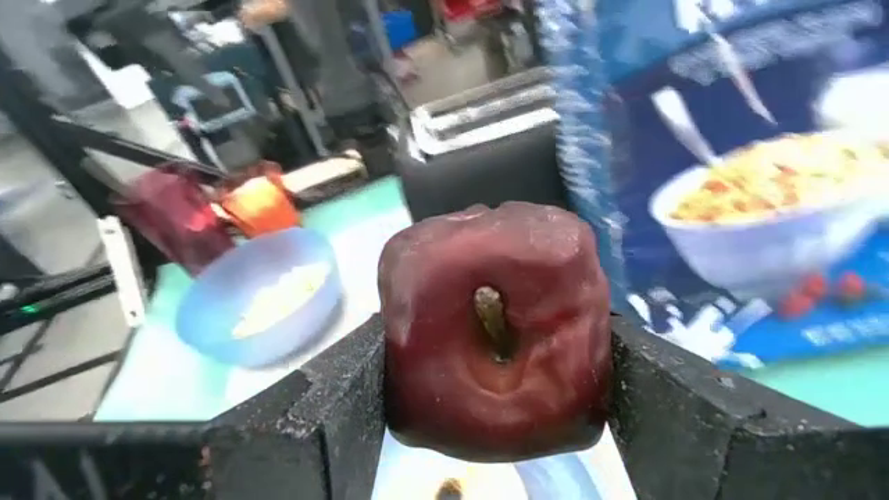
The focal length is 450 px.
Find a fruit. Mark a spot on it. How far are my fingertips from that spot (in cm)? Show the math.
Where the fingertips would meet: pixel (489, 329), depth ~ 10.9 cm
Fruit: pixel (495, 285), depth ~ 8.6 cm
Ahead = object depth - fingertip depth = 8.6 - 10.9 = -2.3 cm
Right of the fingertips ~ -0.1 cm
Down from the fingertips ~ -1.2 cm
Distance = sqrt(ahead**2 + right**2 + down**2) = sqrt((-2.3)**2 + (-0.1)**2 + (-1.2)**2) = 2.6 cm
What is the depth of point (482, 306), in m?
0.087
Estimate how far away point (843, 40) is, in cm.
22.2
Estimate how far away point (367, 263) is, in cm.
53.9
